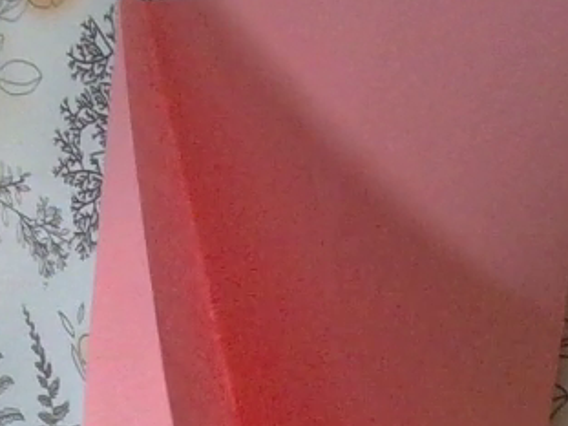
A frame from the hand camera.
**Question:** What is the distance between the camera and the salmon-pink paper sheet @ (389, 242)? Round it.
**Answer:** around 10 cm

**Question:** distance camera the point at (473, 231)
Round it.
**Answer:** around 10 cm

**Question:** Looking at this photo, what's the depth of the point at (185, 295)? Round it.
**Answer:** around 12 cm

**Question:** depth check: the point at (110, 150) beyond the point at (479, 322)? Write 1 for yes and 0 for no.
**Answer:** 1

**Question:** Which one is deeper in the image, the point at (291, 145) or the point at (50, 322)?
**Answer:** the point at (50, 322)

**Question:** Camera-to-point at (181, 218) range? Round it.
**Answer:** around 13 cm

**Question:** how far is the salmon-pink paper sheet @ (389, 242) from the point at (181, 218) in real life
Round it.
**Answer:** around 4 cm

